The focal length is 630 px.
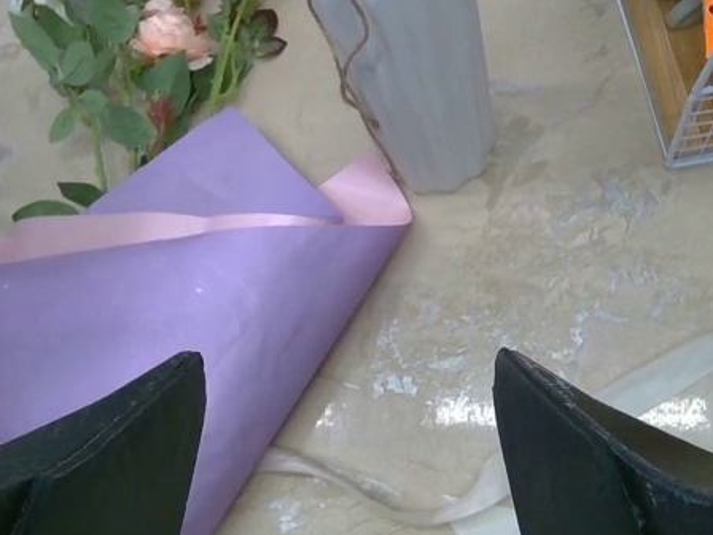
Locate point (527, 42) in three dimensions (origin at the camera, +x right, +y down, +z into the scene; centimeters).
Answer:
(12.8, -16.8, 47.2)

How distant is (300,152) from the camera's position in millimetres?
492

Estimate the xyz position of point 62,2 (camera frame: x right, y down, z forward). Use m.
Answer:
(-0.258, -0.232, 0.551)

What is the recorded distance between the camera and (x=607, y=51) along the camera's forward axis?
45.2 cm

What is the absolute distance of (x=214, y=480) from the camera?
37.2cm

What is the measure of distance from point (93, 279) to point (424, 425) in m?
0.237

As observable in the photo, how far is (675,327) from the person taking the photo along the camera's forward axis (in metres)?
0.374

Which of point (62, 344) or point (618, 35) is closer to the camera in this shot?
point (62, 344)

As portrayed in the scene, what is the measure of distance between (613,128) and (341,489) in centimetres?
30.2

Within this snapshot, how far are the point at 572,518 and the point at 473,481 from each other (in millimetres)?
296

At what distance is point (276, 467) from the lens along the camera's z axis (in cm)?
40.8

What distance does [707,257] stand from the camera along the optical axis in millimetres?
384

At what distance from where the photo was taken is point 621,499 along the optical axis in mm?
77

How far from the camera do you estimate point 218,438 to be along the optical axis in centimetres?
37.1

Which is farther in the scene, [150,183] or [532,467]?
[150,183]

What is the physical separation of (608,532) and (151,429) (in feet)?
0.245

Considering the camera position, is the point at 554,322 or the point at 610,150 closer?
the point at 554,322

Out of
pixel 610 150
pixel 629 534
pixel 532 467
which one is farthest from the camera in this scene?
pixel 610 150

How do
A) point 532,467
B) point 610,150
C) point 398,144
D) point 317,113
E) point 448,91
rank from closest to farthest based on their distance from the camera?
point 532,467 < point 448,91 < point 398,144 < point 610,150 < point 317,113

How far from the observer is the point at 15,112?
59.7 cm

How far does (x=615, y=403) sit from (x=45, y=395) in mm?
352

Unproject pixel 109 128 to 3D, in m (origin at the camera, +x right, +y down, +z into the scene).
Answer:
(-0.190, -0.107, 0.481)

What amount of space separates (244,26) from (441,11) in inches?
11.38
